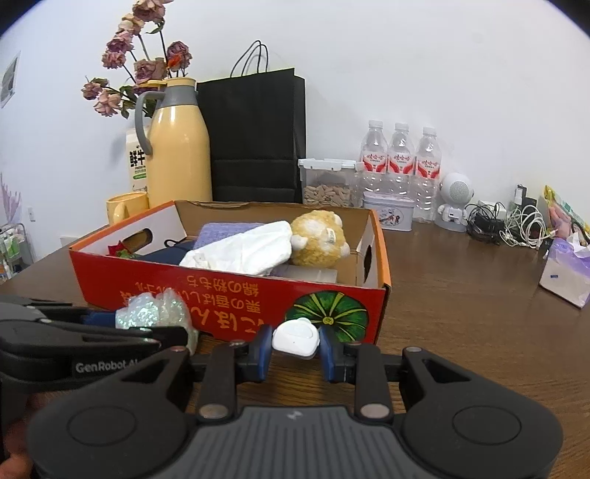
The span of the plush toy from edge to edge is 5 centimetres.
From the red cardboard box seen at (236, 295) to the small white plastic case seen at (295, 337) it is 7 centimetres.
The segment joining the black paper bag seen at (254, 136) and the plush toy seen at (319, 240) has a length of 41 centimetres.
